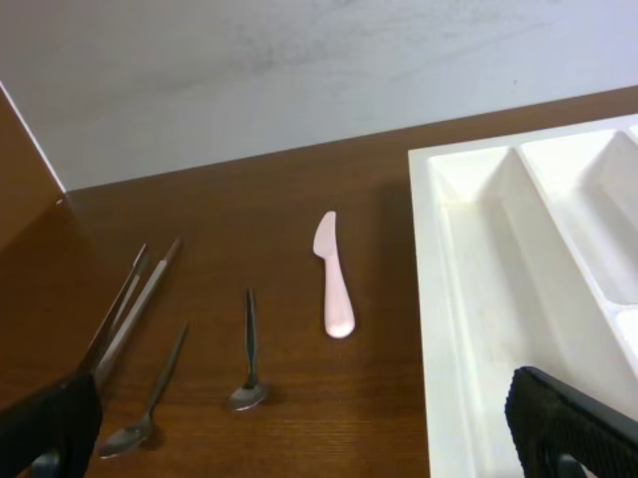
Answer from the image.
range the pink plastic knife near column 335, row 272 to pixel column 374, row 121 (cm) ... 28.3
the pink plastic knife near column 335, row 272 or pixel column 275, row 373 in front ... pixel column 275, row 373
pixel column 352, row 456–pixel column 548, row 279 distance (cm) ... 16.6
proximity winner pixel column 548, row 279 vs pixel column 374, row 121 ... pixel column 548, row 279
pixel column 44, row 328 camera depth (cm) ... 40.3
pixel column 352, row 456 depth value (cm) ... 23.9
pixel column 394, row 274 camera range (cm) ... 35.0
